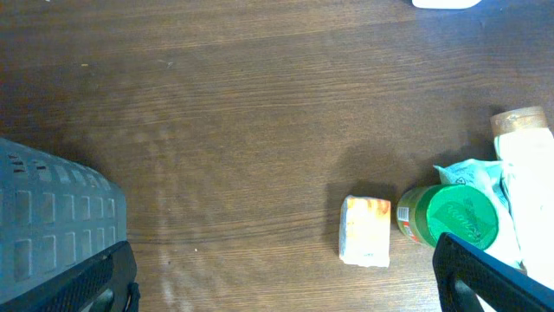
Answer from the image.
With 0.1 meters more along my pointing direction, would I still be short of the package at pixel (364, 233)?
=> yes
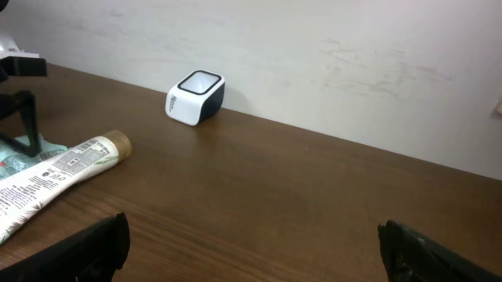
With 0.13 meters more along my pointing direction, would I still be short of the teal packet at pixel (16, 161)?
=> yes
